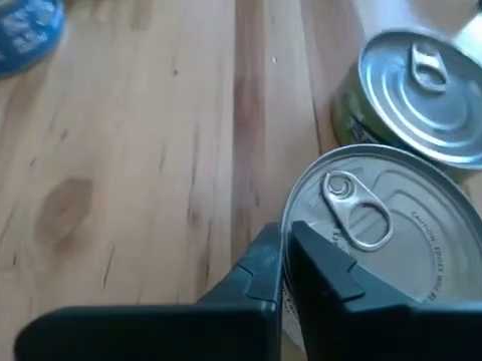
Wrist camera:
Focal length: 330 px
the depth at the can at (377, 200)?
That's 12.3cm.
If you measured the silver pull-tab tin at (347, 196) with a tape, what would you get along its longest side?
I'd guess 3.2cm.
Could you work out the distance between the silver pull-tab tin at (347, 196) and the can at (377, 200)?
Looks like 1.1cm.
